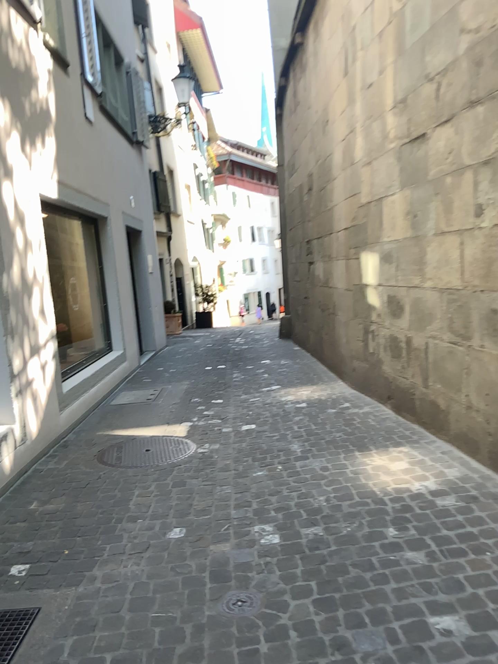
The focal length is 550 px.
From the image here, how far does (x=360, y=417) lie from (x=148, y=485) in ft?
6.06

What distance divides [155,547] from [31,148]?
334 centimetres

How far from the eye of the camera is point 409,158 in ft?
12.6

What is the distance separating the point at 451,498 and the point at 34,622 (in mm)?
2020

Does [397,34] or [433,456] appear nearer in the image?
[433,456]

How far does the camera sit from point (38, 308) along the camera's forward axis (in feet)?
14.0

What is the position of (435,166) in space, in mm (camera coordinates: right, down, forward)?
(1181, -1043, 3512)

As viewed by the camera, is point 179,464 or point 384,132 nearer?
point 179,464

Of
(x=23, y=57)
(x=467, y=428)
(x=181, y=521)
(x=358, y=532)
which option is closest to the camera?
(x=358, y=532)

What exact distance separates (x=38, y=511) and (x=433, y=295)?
278cm

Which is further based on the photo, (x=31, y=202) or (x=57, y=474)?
(x=31, y=202)

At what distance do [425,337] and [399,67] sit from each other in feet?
6.44

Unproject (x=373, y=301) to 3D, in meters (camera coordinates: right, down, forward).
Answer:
(1.07, -0.25, 4.79)

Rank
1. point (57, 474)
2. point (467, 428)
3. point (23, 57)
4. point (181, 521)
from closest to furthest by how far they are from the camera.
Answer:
point (181, 521)
point (467, 428)
point (57, 474)
point (23, 57)

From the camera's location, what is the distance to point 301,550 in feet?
8.20

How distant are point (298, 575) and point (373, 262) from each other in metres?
3.03

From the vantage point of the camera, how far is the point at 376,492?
2994 mm

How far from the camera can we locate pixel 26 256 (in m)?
4.23

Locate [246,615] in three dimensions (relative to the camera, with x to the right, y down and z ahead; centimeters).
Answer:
(-1, 108, 209)

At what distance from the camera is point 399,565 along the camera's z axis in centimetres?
229

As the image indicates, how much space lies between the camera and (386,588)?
214 cm

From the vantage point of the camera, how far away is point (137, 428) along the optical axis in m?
4.75

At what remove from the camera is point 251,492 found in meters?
3.20
